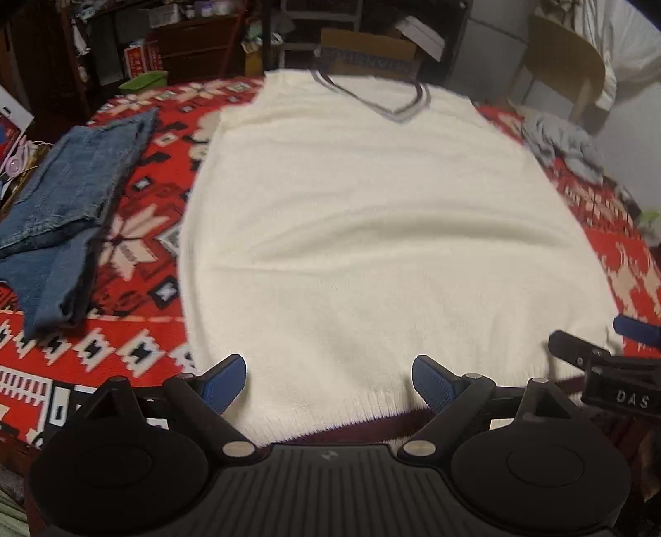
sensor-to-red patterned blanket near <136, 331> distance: 183 mm.
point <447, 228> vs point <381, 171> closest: Point <447, 228>.
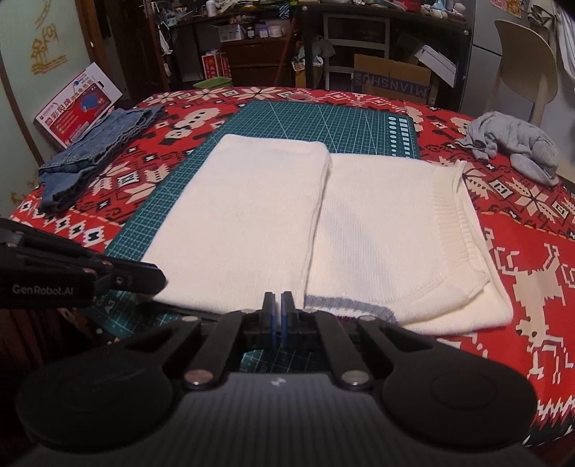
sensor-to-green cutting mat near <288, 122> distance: 391 mm.
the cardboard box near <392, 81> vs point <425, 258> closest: Point <425, 258>.
